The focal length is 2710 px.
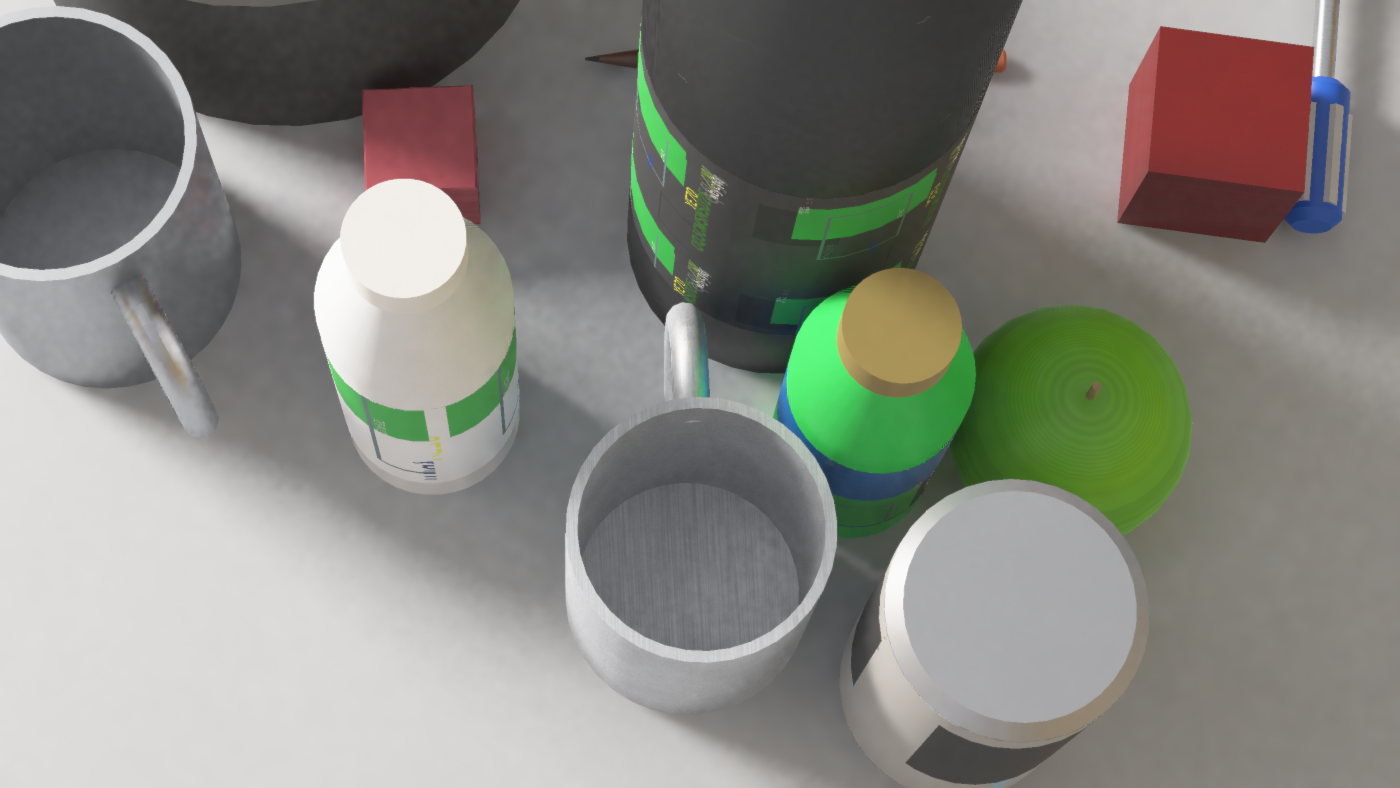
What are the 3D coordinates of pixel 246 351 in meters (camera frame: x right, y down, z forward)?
(-0.134, -0.013, 0.801)

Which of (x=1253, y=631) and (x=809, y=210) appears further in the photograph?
(x=1253, y=631)

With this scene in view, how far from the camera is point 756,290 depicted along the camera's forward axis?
0.732m

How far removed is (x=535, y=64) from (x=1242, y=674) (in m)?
0.280

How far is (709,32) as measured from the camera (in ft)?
1.941

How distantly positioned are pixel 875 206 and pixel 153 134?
0.238m

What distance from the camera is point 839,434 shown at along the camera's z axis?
0.701 meters

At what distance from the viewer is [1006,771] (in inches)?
28.23

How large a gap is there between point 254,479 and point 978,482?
0.210m

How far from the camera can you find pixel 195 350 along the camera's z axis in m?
0.796

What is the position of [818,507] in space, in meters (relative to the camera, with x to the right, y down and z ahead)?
(0.031, 0.030, 0.716)

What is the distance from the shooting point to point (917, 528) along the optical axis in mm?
673

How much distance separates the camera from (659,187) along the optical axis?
28.03 inches

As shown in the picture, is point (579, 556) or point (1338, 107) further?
point (1338, 107)

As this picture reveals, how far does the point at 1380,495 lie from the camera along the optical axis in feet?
2.644

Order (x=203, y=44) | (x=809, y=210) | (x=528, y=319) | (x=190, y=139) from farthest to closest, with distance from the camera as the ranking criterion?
(x=528, y=319) > (x=203, y=44) > (x=190, y=139) > (x=809, y=210)

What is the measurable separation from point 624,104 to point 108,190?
157mm

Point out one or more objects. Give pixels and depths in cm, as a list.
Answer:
- can [993,637]: 66.4 cm
- block [1216,134]: 78.5 cm
